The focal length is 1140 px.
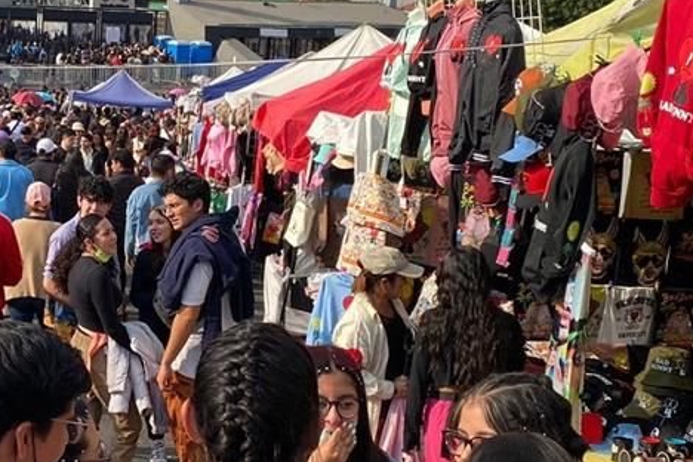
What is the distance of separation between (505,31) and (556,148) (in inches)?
41.9

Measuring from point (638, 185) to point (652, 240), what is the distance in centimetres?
29

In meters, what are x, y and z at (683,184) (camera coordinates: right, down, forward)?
(1.33, -0.18, 4.60)

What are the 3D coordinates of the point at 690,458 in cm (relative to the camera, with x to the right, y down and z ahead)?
(149, 99, 505)

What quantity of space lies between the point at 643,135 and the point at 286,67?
8900 mm

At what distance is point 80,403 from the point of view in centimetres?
212

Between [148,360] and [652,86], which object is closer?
[652,86]

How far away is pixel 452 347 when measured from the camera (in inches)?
164

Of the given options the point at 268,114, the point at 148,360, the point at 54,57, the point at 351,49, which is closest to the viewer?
the point at 148,360

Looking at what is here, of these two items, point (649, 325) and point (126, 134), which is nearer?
point (649, 325)

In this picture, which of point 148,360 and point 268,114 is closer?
point 148,360

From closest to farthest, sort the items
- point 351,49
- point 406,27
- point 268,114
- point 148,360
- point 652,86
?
point 652,86 < point 148,360 < point 406,27 < point 268,114 < point 351,49

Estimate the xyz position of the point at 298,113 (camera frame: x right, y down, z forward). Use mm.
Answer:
(-389, -947, 9151)

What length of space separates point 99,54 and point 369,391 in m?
42.9

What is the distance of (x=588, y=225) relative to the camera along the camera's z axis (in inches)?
201

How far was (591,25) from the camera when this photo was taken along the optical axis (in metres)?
6.58

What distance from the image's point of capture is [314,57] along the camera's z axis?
41.5 feet

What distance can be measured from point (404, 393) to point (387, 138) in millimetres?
2702

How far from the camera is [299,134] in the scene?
9.17 meters

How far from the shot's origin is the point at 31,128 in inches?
680

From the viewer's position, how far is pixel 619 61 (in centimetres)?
485

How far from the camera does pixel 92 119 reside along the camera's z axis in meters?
21.9

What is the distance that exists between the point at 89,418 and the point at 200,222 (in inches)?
139
